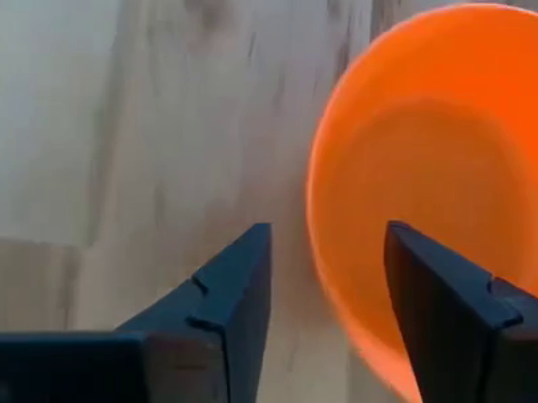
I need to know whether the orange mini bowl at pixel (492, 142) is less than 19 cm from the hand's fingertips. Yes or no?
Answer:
yes
